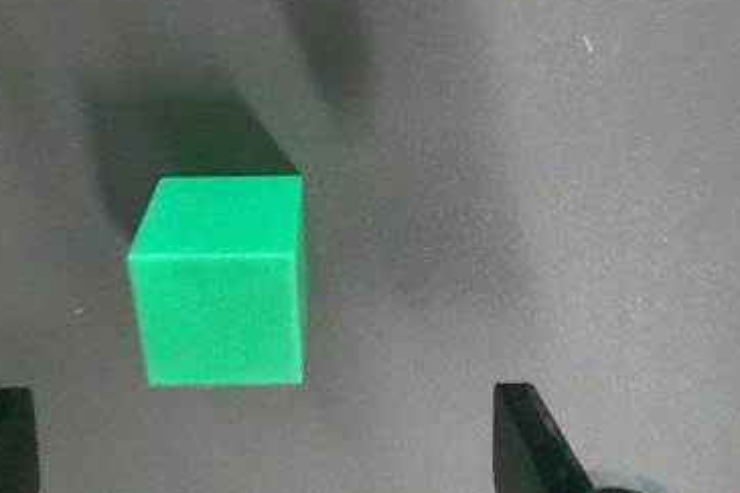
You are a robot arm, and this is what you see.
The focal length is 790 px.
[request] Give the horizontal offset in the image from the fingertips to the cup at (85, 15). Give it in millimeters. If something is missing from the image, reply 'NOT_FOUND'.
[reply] NOT_FOUND
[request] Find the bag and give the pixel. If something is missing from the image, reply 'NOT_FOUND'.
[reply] NOT_FOUND
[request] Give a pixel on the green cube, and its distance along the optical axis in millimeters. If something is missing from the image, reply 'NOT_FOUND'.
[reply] (219, 280), 166 mm
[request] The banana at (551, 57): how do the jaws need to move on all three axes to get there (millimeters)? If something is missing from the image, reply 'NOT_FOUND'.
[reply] NOT_FOUND
